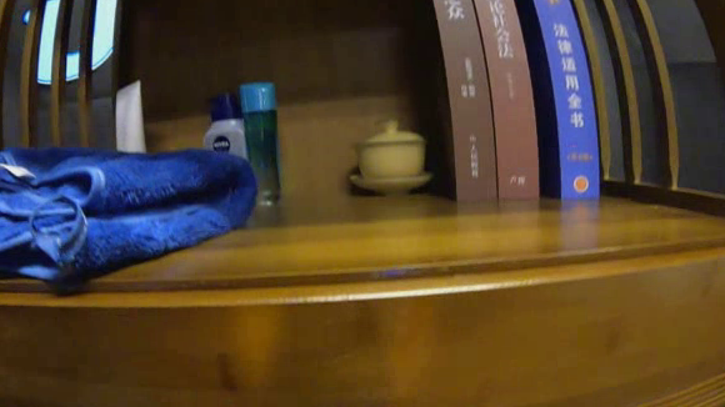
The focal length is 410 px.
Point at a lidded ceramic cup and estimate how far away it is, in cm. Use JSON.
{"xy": [391, 157], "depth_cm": 38.1}
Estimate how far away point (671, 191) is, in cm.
22.6
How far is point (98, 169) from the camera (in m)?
0.178
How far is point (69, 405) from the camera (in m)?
0.147
